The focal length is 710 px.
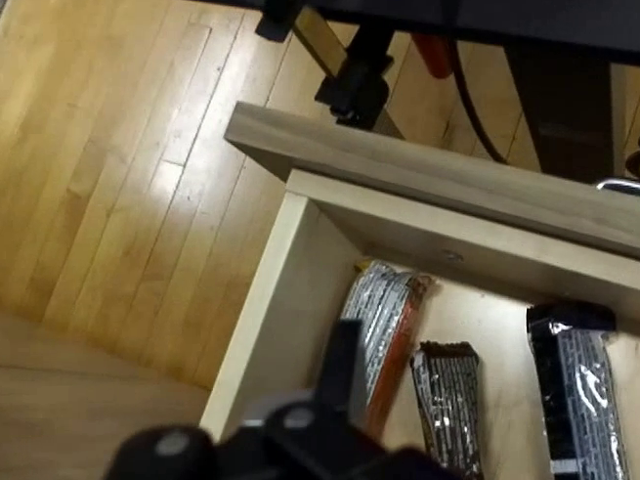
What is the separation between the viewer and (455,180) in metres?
0.300

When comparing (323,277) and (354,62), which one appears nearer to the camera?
(323,277)

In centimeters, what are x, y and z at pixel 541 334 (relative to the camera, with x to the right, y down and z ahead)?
(11.3, 4.9, 35.3)

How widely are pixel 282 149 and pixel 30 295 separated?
48.35 inches

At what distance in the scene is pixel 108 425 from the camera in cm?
72.1

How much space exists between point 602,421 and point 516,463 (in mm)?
54

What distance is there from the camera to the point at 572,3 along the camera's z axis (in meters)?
0.324

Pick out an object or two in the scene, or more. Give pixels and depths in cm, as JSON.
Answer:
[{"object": "dark table", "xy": [573, 27], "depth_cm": 32.1}]

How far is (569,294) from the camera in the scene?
1.150 ft

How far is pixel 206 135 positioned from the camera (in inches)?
54.36

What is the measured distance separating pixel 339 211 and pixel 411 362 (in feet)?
0.296

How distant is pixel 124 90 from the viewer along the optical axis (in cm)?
148.6

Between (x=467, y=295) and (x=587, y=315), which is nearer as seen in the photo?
(x=587, y=315)

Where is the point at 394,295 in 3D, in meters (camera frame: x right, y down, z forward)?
(0.041, 0.030, 0.386)

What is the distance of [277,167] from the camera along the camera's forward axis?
14.28 inches

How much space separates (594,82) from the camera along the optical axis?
1.699 ft

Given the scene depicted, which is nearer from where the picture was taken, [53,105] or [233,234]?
[233,234]

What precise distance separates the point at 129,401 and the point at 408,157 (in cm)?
66.5
